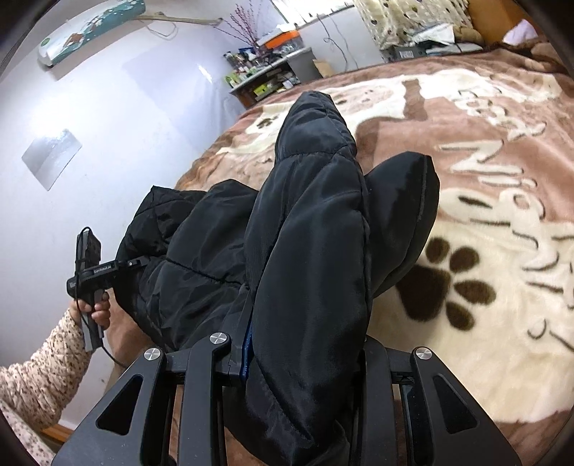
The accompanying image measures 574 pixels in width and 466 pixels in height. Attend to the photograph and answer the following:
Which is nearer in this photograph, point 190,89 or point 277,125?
point 277,125

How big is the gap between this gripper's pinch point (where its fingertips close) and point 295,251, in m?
0.057

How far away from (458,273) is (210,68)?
2.246m

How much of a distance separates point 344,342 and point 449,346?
0.156 m

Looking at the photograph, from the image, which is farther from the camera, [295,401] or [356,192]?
[356,192]

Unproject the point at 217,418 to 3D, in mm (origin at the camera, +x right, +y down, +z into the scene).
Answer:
(-19, 49, 43)

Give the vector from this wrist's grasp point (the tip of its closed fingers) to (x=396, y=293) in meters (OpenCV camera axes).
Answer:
(0.110, 0.016, 0.065)

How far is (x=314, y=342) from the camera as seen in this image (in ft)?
0.222

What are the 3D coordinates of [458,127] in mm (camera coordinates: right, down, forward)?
(321, -210, 271)

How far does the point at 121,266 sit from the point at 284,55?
6.376 ft

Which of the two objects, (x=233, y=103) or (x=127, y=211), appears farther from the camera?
(x=233, y=103)

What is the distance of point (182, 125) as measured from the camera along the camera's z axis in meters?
1.423

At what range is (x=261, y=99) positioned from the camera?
1.654 meters

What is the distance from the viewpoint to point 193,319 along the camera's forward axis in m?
0.187

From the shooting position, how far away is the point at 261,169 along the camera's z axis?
54.5 cm

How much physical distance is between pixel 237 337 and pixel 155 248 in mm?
322

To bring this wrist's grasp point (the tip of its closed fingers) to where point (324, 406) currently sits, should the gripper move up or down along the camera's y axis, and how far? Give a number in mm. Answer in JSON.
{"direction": "down", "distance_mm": 21}

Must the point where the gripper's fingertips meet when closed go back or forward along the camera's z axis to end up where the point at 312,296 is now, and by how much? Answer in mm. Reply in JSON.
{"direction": "back", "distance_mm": 56}

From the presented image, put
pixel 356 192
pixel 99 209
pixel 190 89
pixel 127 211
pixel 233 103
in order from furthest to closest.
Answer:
pixel 233 103, pixel 190 89, pixel 127 211, pixel 99 209, pixel 356 192

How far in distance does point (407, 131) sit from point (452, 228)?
0.814 feet

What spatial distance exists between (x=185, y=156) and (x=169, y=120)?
336 millimetres

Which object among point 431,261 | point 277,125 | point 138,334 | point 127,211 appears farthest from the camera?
point 127,211

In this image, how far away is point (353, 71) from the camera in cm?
80.4

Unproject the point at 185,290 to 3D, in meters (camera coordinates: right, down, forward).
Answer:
(-0.100, 0.050, 0.202)

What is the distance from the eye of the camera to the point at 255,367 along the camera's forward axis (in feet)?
0.247

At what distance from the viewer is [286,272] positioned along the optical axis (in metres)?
0.082

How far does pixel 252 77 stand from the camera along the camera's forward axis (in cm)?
150.5
